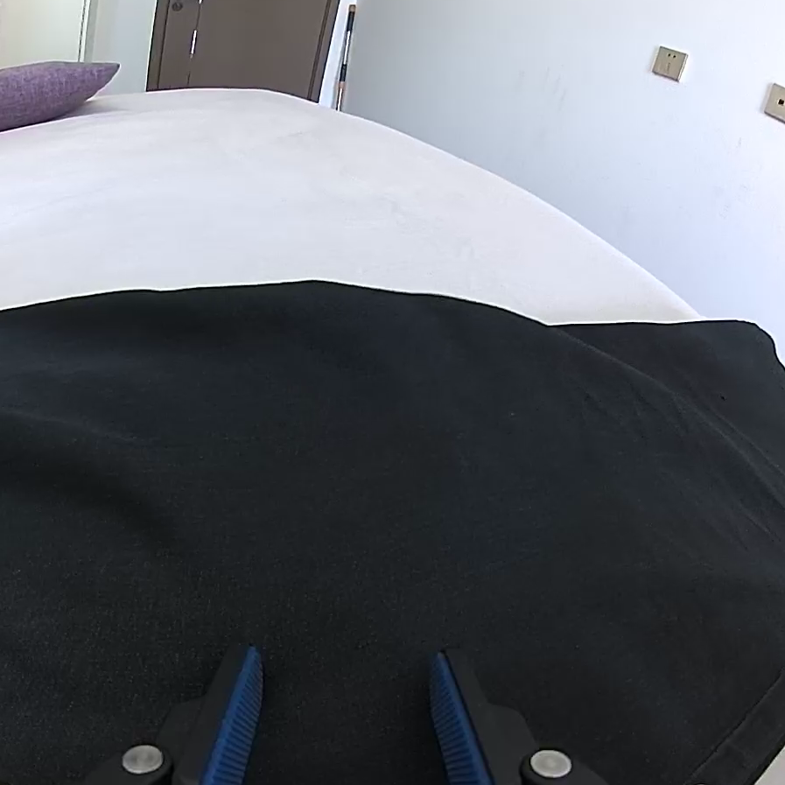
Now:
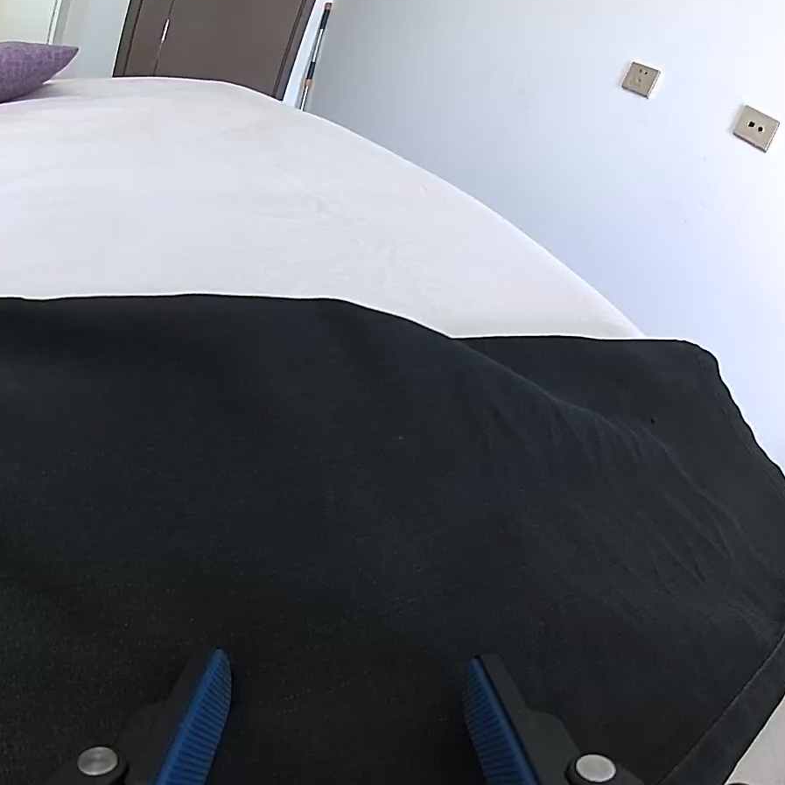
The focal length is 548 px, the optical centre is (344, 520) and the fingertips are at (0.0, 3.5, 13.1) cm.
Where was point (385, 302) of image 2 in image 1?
[479, 295]
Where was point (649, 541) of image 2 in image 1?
[734, 506]
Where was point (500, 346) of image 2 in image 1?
[583, 333]
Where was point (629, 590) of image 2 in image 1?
[723, 549]
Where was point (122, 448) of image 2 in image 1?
[279, 431]
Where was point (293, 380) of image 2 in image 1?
[421, 369]
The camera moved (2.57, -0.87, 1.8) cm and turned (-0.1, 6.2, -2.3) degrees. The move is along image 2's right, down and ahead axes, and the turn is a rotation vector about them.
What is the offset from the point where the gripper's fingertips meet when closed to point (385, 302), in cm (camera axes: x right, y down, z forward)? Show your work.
Match in image 1: (479, 295)
Lens distortion: too large to triangulate
Depth by eye: about 26.2 cm
Right of the camera: about 2.1 cm
Down from the camera: about -11.1 cm
From the fingertips = (right, down, depth) - fingertips = (2.1, -11.1, 26.2) - (0.0, 3.5, 13.1) = (2.1, -14.6, 13.1) cm
Is that point where the fingertips would close? no
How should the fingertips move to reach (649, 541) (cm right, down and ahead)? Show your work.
Match in image 1: (734, 506)
Lens distortion: too large to triangulate
Depth by eye: about 16.9 cm
Right of the camera: about 10.6 cm
Down from the camera: about 0.7 cm
From the fingertips = (right, down, depth) - fingertips = (10.6, 0.7, 16.9) - (0.0, 3.5, 13.1) = (10.6, -2.8, 3.8) cm
Is that point where the fingertips would close? no
